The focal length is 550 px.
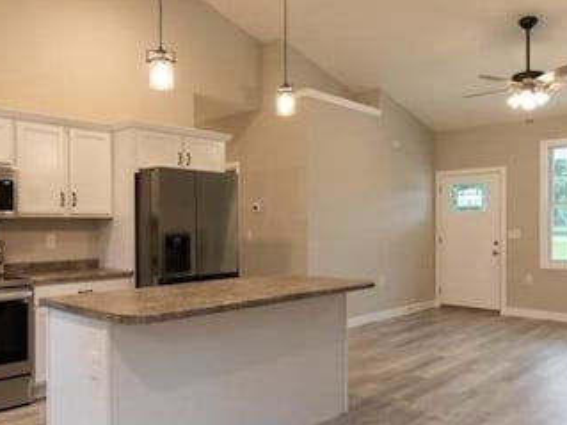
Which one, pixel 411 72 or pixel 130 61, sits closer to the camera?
pixel 130 61

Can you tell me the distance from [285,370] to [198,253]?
5.64 ft

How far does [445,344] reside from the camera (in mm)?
5780

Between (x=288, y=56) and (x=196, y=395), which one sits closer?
(x=196, y=395)

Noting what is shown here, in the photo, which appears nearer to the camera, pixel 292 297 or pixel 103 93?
pixel 292 297

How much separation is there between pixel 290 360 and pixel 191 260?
1.64 m

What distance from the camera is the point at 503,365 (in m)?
4.93

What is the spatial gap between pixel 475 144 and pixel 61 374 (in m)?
6.95

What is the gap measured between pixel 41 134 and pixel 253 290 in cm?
232

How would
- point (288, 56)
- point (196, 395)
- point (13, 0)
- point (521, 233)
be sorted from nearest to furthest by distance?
point (196, 395)
point (13, 0)
point (288, 56)
point (521, 233)

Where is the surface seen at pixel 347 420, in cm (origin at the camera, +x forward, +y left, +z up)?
(352, -42, -137)

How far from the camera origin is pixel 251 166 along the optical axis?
6.84m

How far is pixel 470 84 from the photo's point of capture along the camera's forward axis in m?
6.87

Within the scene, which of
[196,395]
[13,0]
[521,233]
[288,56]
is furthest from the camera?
[521,233]

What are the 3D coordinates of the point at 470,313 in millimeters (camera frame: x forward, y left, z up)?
(7717, -2613, -1439)

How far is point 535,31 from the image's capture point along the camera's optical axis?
5605mm

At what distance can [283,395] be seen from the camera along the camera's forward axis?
3.21 meters

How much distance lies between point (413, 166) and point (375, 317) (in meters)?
2.33

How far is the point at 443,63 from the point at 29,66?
4423 mm

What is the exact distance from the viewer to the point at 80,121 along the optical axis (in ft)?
14.6

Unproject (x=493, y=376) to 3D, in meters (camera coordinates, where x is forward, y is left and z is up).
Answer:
(4.59, -1.76, -1.38)

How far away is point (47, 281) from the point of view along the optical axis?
3.85 metres

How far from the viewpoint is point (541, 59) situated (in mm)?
6088
